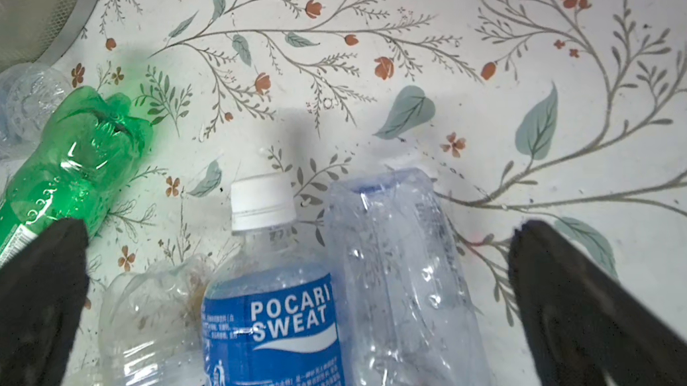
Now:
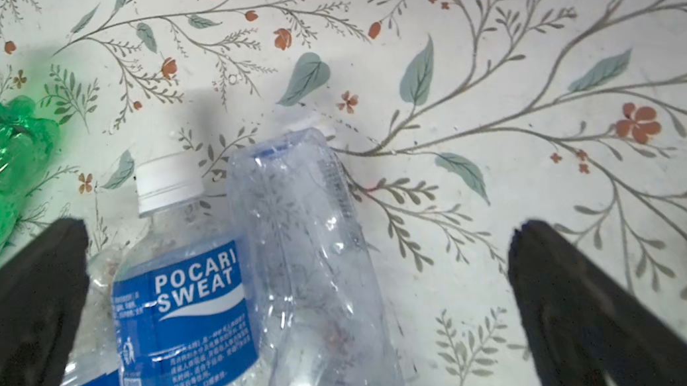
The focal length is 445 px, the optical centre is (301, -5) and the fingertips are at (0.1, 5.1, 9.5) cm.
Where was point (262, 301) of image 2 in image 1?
[361, 350]
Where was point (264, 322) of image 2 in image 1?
[361, 373]
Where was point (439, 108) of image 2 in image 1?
[562, 165]
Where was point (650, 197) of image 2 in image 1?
out of view
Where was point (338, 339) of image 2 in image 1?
out of view
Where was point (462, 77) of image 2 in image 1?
[591, 134]
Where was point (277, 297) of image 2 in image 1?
[378, 349]
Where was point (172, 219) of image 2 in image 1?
[262, 241]
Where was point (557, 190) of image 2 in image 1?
out of view
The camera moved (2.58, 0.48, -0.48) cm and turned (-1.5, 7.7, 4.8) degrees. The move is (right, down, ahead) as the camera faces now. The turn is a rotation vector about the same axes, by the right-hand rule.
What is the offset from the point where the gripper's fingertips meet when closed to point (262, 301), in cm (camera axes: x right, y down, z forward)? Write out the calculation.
In image 1: (361, 350)
Lens distortion: small
Corrected for the turn = (361, 350) rotated by (1.5, -7.7, -4.8) degrees = (328, 323)
Parallax in x = 328 − 262 = 66 px
Pixels from centre = 328 − 301 = 27 px
Depth = (focal length × move right − pixels from centre × move ahead) ÷ parallax = (445 × 2.58 − 27 × (-0.48)) ÷ 66 = (1148.1 − (-12.96)) ÷ 66 = 1161.06 ÷ 66 = 17.6 cm
Right of the camera ≈ -1.5 cm
Down from the camera ≈ 11.3 cm
From the fingertips = (right, down, depth) − fingertips = (-1.5, 11.3, 17.6) − (0.1, 5.1, 9.5) = (-1.6, 6.2, 8.1) cm
If I closed now, would that point be between the fingertips? no
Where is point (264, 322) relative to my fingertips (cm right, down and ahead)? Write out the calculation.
In image 1: (361, 373)
Lens distortion: small
Corrected for the turn = (361, 373) rotated by (1.5, -7.7, -4.8) degrees = (330, 345)
Parallax in x = 330 − 264 = 66 px
Pixels from centre = 330 − 301 = 29 px
Depth = (focal length × move right − pixels from centre × move ahead) ÷ parallax = (445 × 2.58 − 29 × (-0.48)) ÷ 66 = (1148.1 − (-13.92)) ÷ 66 = 1162.02 ÷ 66 = 17.6 cm
Right of the camera ≈ -1.5 cm
Down from the camera ≈ 12.1 cm
From the fingertips = (right, down, depth) − fingertips = (-1.5, 12.1, 17.6) − (0.1, 5.1, 9.5) = (-1.6, 7.0, 8.1) cm
If I closed now, would that point be between the fingertips? no
